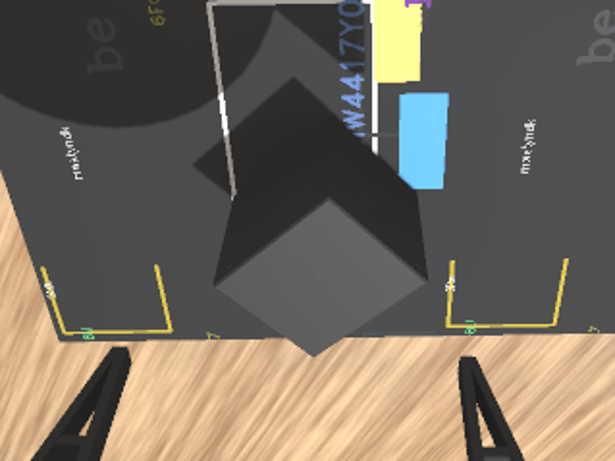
Query: How far does the block @ (322,240) lie from the point of view of this shot?
Result: about 0.176 metres
Query: What's the depth to the book @ (378,35)?
Result: about 0.183 metres
Query: Compared with the spot at (228,319), is the spot at (558,33) farther from the camera? Yes or no?
Result: no
Query: Checking: how far is the spot at (309,298) from my camera right now?
Result: about 0.188 metres
Query: Depth check: is the spot at (234,122) in front of the spot at (604,303) from the camera's point of view? Yes or no?
Result: yes
Query: Distance from camera: which is greater, the spot at (432,122) or the spot at (29,417)?
Result: the spot at (29,417)
